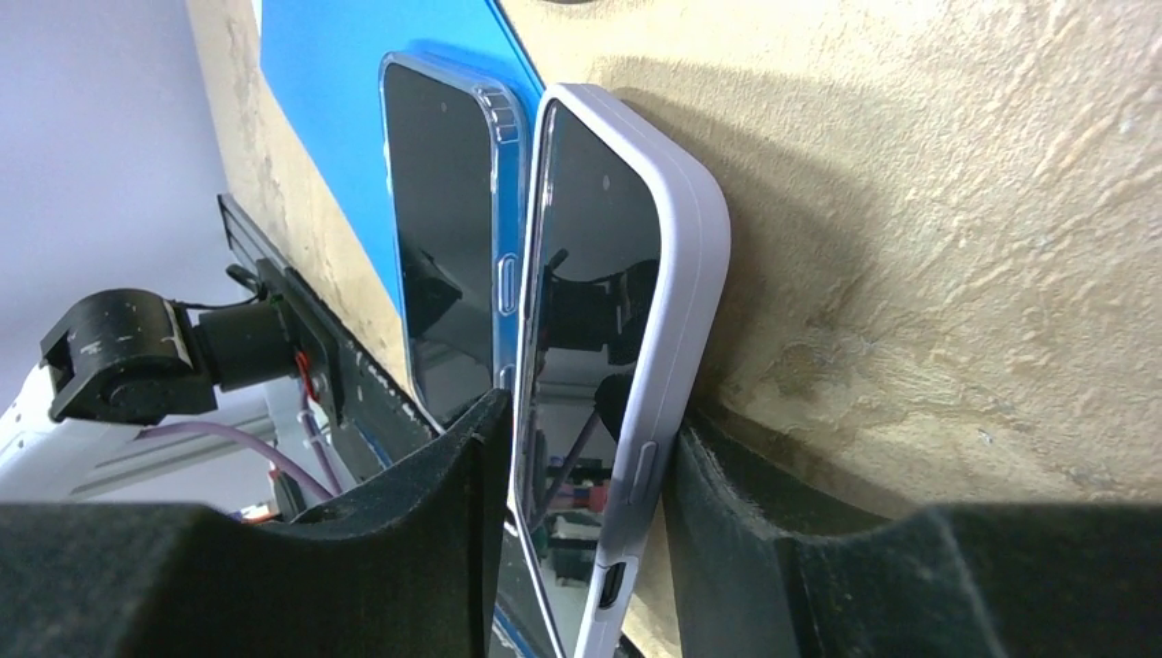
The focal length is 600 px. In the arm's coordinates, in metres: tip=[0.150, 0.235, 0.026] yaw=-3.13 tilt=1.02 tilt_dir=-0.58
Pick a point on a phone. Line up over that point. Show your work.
Phone: at (626, 236)
Going straight down, the gripper lands at: (585, 399)
Offset right in the picture ≈ 0.019 m
Offset up in the picture ≈ 0.045 m
Picture right, in the arm's axes = (cos(yaw), sin(yaw)) = (cos(-3.13), sin(-3.13)) = (-1.000, -0.012)
Picture up, in the arm's axes = (-sin(yaw), cos(yaw)) = (0.012, -1.000)
Move = offset right · picture right + offset up · picture up = 0.019 · (-1.000, -0.012) + 0.045 · (0.012, -1.000) = (-0.018, -0.045) m
Target = tip + move = (0.150, 0.235) + (-0.018, -0.045) = (0.132, 0.190) m
Length of the move = √((-0.018)² + (-0.045)²) = 0.048 m
Lined up to begin with (within 0.02 m)? 0.048 ≥ 0.02, so no
